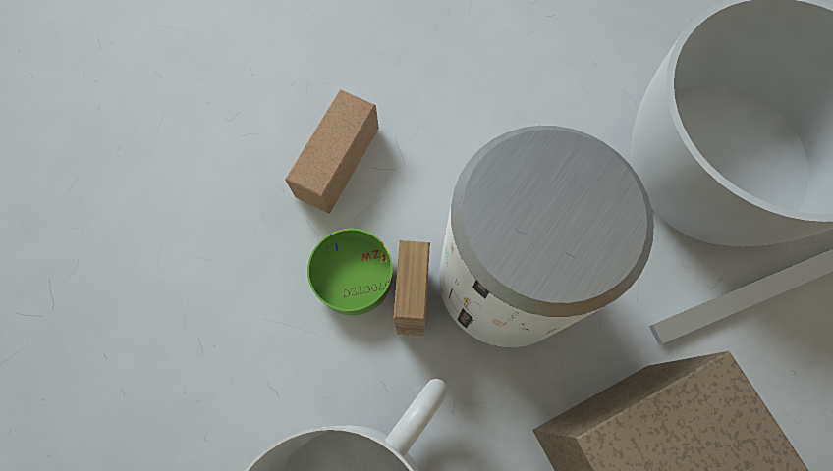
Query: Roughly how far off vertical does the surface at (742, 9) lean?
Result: ~0 deg.
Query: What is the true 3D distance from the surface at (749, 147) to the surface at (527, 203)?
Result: ~200 mm.
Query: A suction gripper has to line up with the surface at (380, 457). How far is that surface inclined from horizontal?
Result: ~0 deg.
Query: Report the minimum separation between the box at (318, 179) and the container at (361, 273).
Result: ~17 mm.
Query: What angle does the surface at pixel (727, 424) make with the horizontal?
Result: ~0 deg.
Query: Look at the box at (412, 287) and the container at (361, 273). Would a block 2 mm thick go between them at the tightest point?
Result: Yes.
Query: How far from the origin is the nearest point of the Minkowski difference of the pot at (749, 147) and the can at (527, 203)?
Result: ~48 mm.
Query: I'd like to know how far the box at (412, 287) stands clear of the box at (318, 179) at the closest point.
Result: ~52 mm.
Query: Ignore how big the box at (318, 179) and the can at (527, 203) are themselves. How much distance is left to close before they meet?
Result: ~68 mm.
